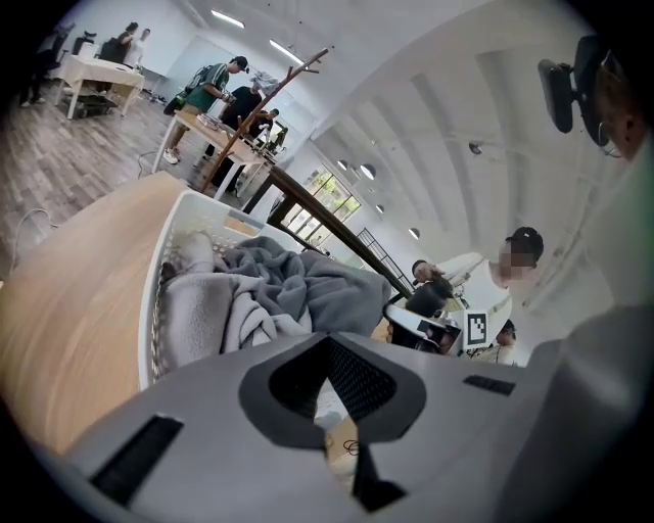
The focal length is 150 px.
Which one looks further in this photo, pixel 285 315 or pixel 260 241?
pixel 260 241

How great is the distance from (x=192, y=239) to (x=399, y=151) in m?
5.37

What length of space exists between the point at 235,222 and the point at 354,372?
0.31 m

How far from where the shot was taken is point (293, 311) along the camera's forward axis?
0.20 metres

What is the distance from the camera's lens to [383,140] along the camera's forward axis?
3841 mm

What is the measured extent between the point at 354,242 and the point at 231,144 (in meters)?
0.98

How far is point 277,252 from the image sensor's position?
30.8cm

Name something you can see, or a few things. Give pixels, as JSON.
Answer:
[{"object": "white vaulted ceiling", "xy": [439, 92]}]

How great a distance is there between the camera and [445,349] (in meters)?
0.19

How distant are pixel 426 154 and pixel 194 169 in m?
5.08

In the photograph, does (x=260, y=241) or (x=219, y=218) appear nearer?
(x=219, y=218)

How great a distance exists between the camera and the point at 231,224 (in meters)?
0.27

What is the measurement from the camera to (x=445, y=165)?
2967mm

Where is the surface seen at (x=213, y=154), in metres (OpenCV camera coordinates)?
(-2.200, -2.028, 2.280)

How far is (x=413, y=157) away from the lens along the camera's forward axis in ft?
11.86

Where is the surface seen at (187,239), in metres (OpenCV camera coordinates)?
(-0.233, -0.031, 0.208)

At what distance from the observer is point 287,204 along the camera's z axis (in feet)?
2.54

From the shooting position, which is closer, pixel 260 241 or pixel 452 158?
pixel 260 241
